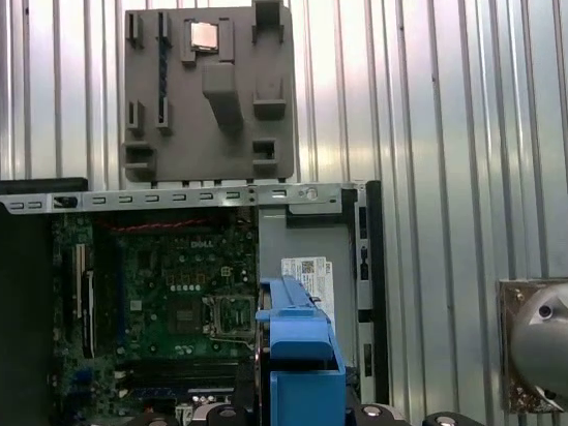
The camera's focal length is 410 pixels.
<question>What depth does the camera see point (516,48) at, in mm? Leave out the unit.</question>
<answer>537</answer>
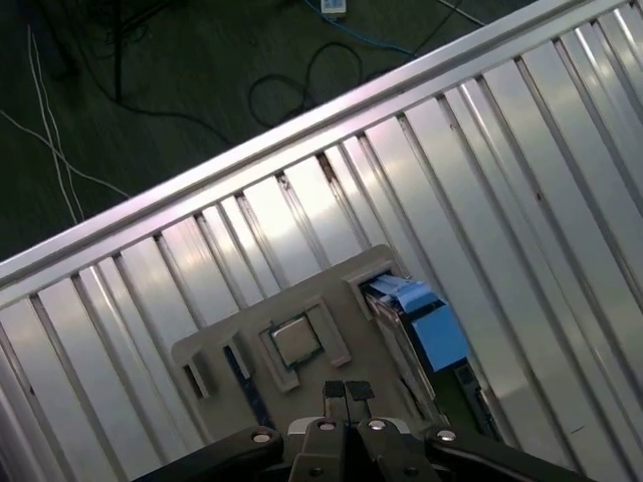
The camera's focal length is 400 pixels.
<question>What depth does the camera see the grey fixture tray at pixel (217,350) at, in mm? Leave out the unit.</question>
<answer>335</answer>
